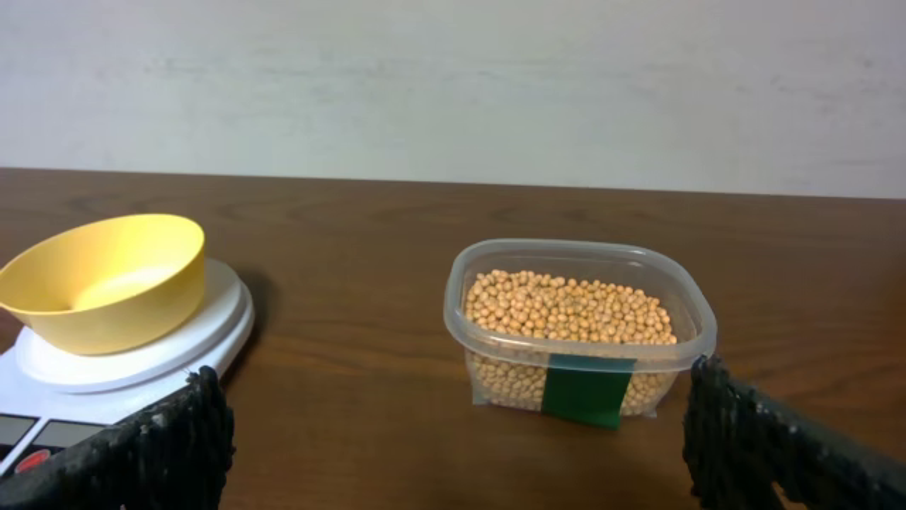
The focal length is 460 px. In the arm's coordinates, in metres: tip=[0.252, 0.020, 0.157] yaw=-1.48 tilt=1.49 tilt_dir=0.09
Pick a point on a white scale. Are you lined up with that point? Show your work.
White scale: at (71, 394)
Where the gripper would land if lowered straight down: below the picture
Offset right in the picture ≈ -0.237 m
Offset up in the picture ≈ 0.138 m
Picture right, in the arm's axes = (cos(yaw), sin(yaw)) = (cos(-1.48), sin(-1.48)) = (0.091, -0.996)
Picture up, in the arm's axes = (-sin(yaw), cos(yaw)) = (0.996, 0.091)
Move = offset right · picture right + offset up · picture up = -0.237 · (0.091, -0.996) + 0.138 · (0.996, 0.091) = (0.116, 0.249) m
Goal = tip + move = (0.252, 0.020) + (0.116, 0.249) = (0.368, 0.269) m
Length of the move = √(0.116² + 0.249²) = 0.275 m
Lined up (within 0.02 m)? 0.275 ≥ 0.02, so no
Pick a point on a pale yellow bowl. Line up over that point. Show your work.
Pale yellow bowl: at (102, 288)
Where the gripper would land if lowered straight down: below the picture
Offset right in the picture ≈ -0.258 m
Offset up in the picture ≈ 0.214 m
Picture right, in the arm's axes = (cos(yaw), sin(yaw)) = (cos(-1.48), sin(-1.48)) = (0.091, -0.996)
Picture up, in the arm's axes = (-sin(yaw), cos(yaw)) = (0.996, 0.091)
Move = offset right · picture right + offset up · picture up = -0.258 · (0.091, -0.996) + 0.214 · (0.996, 0.091) = (0.190, 0.276) m
Goal = tip + move = (0.252, 0.020) + (0.190, 0.276) = (0.442, 0.296) m
Length of the move = √(0.190² + 0.276²) = 0.335 m
Lined up already (within 0.02 m)? 0.335 ≥ 0.02, so no
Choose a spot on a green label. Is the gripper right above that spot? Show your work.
Green label: at (583, 391)
Where the gripper would land if lowered straight down: below the picture
Offset right in the picture ≈ 0.077 m
Offset up in the picture ≈ 0.131 m
Picture right, in the arm's axes = (cos(yaw), sin(yaw)) = (cos(-1.48), sin(-1.48)) = (0.091, -0.996)
Picture up, in the arm's axes = (-sin(yaw), cos(yaw)) = (0.996, 0.091)
Move = offset right · picture right + offset up · picture up = 0.077 · (0.091, -0.996) + 0.131 · (0.996, 0.091) = (0.137, -0.065) m
Goal = tip + move = (0.252, 0.020) + (0.137, -0.065) = (0.389, -0.045) m
Length of the move = √(0.137² + (-0.065)²) = 0.152 m
Lined up (within 0.02 m)? 0.152 ≥ 0.02, so no
